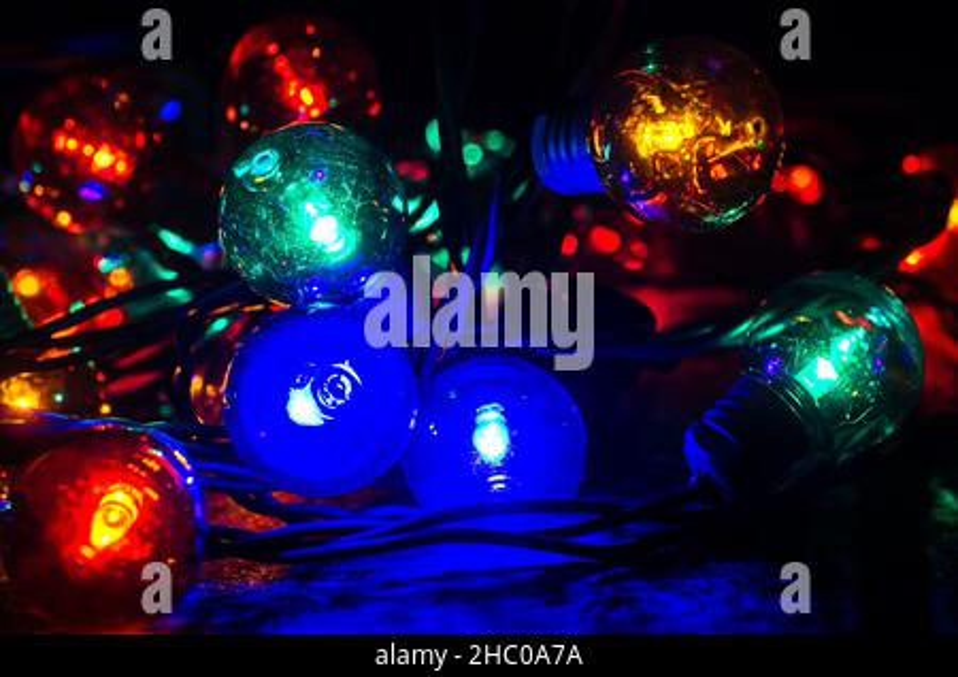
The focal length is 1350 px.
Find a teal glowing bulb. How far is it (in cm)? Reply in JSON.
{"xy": [812, 384], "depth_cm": 28.9}
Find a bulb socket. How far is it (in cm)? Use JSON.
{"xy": [750, 443], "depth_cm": 27.9}
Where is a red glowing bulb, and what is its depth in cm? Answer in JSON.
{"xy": [299, 75], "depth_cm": 34.3}
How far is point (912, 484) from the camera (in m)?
0.31
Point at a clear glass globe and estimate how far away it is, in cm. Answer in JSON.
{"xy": [686, 133], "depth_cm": 28.1}
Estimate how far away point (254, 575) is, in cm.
27.8
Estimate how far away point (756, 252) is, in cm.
39.1
